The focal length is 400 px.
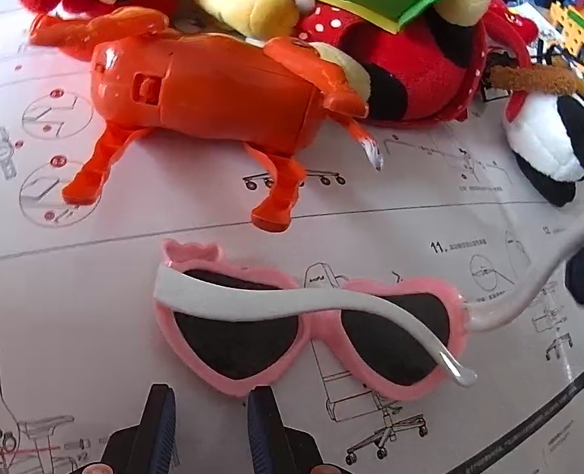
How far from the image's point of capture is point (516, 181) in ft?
0.903

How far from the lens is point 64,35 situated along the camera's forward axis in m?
0.087

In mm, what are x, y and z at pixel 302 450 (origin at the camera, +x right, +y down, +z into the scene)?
(4, 49, 85)

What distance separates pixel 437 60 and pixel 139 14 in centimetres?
15.6

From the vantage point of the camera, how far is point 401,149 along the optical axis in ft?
0.762

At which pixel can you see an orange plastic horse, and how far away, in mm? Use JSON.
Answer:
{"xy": [209, 102], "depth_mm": 144}

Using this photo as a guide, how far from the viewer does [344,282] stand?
0.167 meters

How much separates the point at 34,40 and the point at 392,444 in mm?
179

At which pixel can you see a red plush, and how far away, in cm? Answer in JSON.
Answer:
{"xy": [413, 63], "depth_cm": 20.0}

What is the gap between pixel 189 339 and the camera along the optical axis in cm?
12.6

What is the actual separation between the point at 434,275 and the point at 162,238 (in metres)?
0.127

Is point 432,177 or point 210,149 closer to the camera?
point 210,149

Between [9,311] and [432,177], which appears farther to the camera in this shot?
[432,177]

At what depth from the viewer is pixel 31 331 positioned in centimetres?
11.2

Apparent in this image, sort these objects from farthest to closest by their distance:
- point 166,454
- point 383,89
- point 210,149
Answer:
point 383,89
point 210,149
point 166,454

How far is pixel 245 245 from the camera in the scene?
15.9 cm

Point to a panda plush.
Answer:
[557, 141]

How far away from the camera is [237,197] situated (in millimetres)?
170

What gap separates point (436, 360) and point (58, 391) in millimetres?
139

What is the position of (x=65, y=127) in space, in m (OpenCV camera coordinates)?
(-0.100, -0.054, 0.160)
